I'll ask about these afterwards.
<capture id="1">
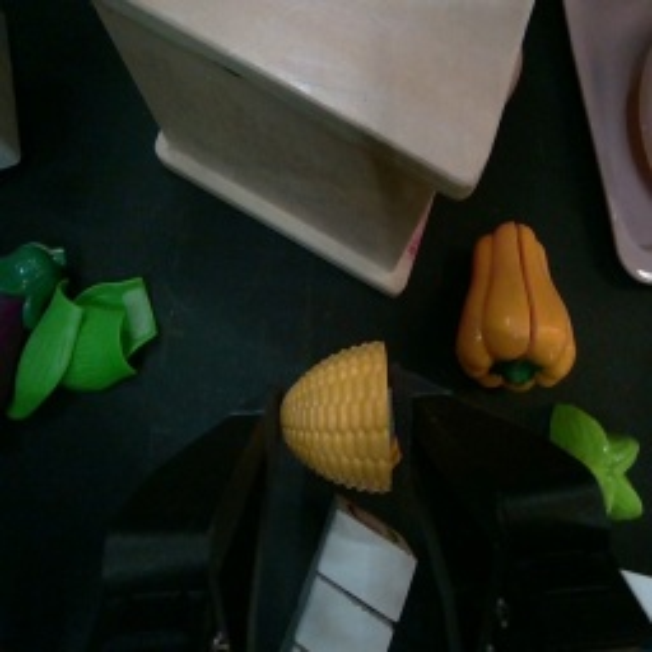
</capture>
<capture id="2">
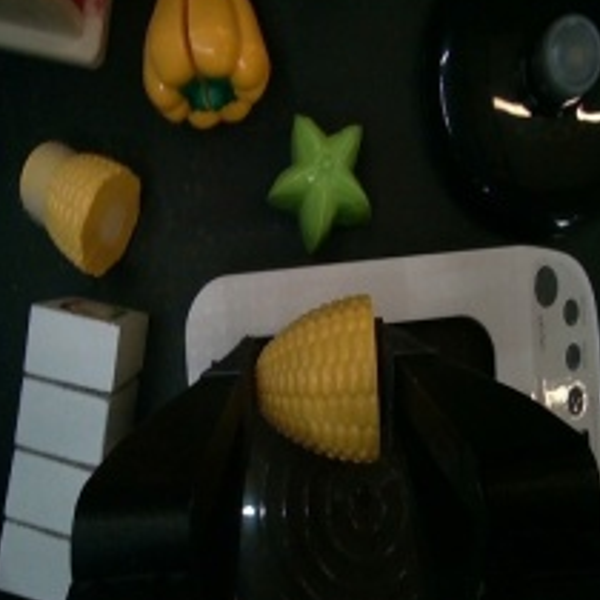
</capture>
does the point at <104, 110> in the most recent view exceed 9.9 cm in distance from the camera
yes

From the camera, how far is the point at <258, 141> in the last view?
about 21.8 cm

